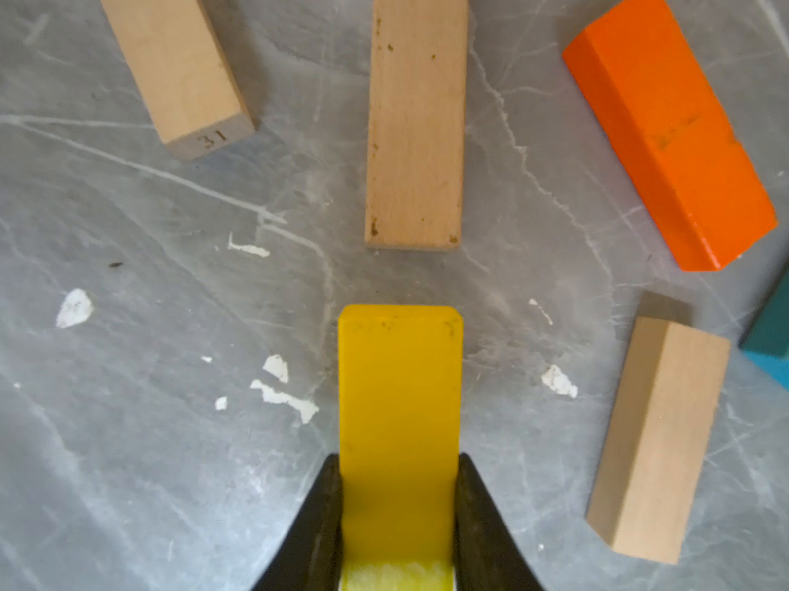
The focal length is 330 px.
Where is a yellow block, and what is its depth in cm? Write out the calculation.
Location: (399, 343)
Edge pixels: (340, 439), (457, 439)
Size in pixels = 457 - 340 = 117 px
Real size ~ 2.9 cm
Distance = focal length * real size / size in pixels = 330 * 2.9 / 117 = 8.2 cm
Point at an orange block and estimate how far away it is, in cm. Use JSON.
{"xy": [639, 75], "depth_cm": 10.9}
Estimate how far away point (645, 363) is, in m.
0.12
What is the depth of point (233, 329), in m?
0.11
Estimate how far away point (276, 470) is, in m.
0.11
